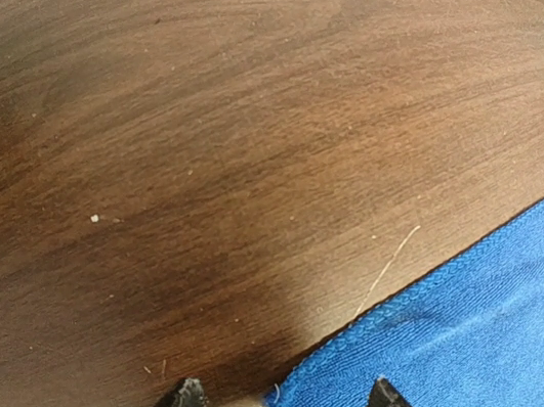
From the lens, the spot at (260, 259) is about 12 centimeters away.
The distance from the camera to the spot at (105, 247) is 11 centimeters.
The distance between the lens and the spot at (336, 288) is 12 centimeters.
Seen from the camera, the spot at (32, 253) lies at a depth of 10 centimeters.
